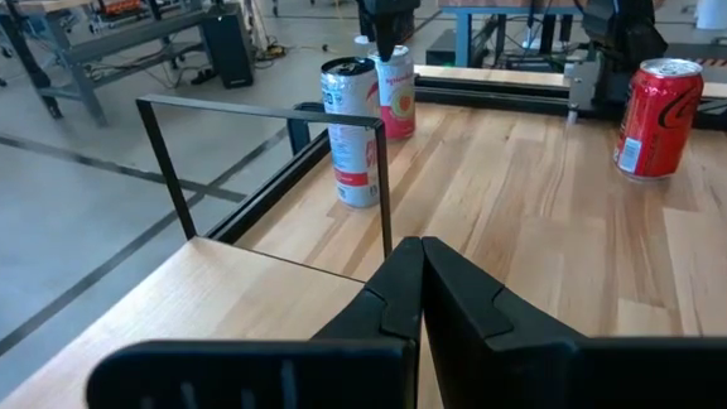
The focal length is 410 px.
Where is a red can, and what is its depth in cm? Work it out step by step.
Location: (667, 80)
Opposite edges: (643, 179), (673, 59)
Span in pixels = √((673 - 643)² + (179 - 59)²) = 124 px
Physical span ≈ 13.0 cm
Distance from the camera = focal length × physical span / span in pixels = 410 × 13.0 / 124 = 43.0 cm
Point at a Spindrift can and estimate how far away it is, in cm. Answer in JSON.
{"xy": [350, 87], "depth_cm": 38.9}
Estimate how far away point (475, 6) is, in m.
1.594
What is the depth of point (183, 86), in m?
3.593
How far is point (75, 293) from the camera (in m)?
1.602
